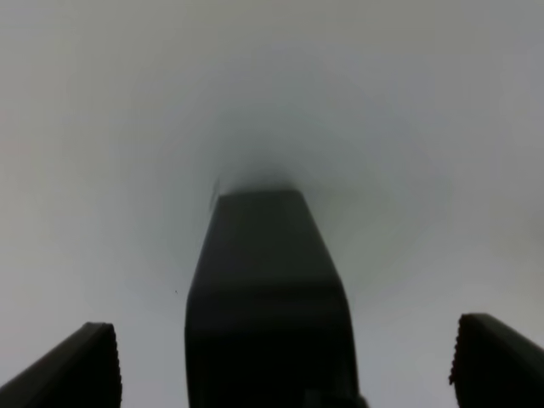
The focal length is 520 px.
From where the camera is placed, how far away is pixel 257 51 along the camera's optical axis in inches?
7.56

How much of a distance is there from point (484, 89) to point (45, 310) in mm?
194

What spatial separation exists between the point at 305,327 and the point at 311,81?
11.5 centimetres

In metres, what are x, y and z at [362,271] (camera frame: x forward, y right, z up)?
(0.215, 0.038, -0.029)

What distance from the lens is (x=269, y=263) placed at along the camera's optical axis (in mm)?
123

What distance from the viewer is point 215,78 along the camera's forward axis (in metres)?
0.19

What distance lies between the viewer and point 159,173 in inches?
7.89

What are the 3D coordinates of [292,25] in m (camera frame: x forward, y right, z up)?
(0.191, 0.008, 0.064)

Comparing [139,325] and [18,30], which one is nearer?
[18,30]

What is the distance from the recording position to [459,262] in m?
0.22

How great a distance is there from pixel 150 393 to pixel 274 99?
0.441 feet

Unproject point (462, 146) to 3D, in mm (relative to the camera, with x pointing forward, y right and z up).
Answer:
(205, 75, 21)

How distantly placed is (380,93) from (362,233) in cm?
5.6

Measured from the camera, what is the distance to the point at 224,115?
19.7 centimetres

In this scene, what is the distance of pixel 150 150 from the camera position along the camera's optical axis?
0.20m

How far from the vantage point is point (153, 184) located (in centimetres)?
20.1

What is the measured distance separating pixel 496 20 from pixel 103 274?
180 millimetres

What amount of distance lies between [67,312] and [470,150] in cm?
17.4

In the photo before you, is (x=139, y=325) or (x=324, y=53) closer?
(x=324, y=53)

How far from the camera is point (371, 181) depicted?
0.676 feet
